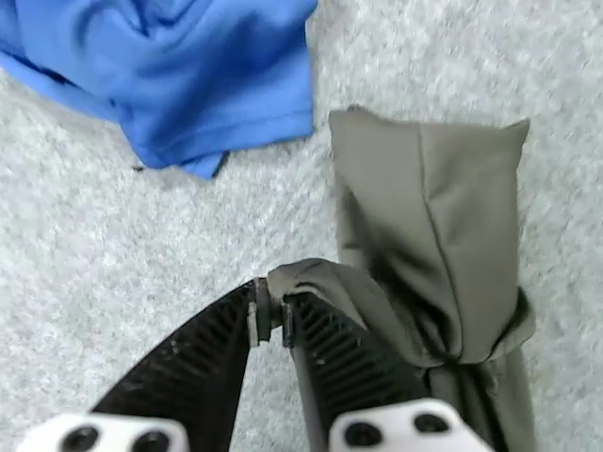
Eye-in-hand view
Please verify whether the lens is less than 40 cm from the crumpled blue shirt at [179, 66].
Yes.
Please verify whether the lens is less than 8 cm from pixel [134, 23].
No.
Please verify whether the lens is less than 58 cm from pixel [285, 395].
Yes.
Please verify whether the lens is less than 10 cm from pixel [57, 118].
No.
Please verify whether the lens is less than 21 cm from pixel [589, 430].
No.
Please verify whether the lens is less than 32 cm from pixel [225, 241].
Yes.
